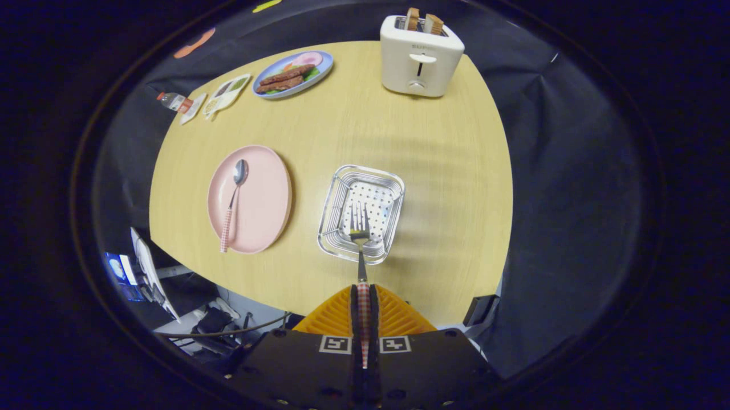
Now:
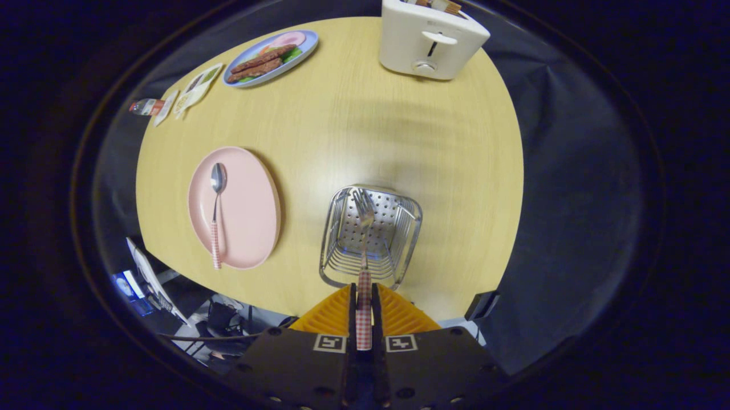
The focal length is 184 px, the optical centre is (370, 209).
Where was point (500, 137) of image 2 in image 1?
[488, 147]
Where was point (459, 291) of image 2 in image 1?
[455, 294]
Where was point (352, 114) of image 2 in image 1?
[359, 128]
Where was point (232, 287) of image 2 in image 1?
[232, 273]
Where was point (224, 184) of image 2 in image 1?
[245, 177]
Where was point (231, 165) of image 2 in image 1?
[253, 162]
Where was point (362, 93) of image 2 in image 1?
[367, 111]
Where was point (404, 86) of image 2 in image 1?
[401, 104]
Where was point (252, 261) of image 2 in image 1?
[257, 247]
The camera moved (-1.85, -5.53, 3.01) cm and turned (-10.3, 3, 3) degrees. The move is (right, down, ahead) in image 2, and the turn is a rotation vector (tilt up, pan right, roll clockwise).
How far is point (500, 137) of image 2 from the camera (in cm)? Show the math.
Match in image 1: (488, 147)
Lens distortion: too large to triangulate
Depth: about 22.8 cm
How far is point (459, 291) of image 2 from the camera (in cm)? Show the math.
Match in image 1: (455, 294)
Lens distortion: too large to triangulate
Depth: about 25.4 cm
